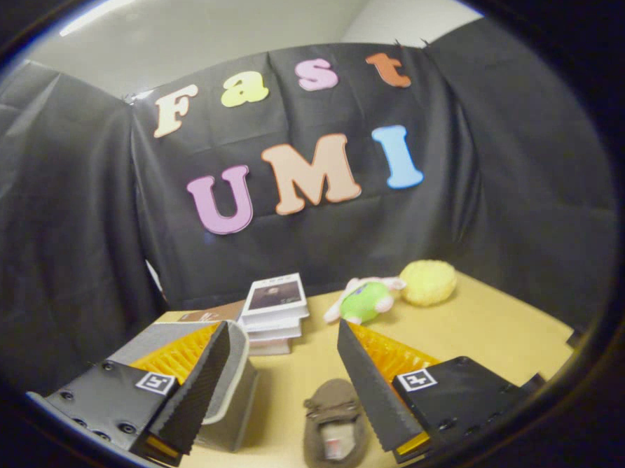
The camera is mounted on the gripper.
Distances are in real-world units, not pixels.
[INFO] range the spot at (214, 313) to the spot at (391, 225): 800 mm
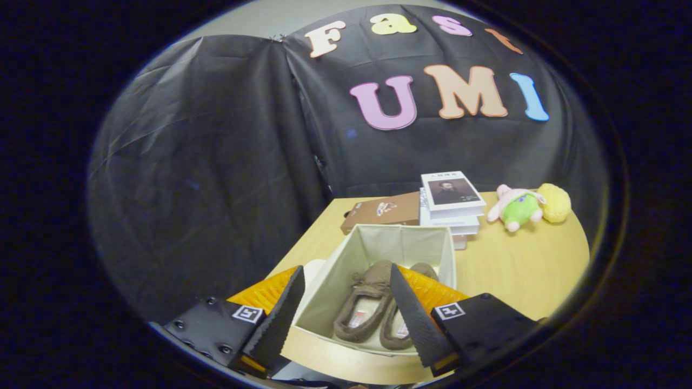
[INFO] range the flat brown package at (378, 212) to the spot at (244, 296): 546 mm
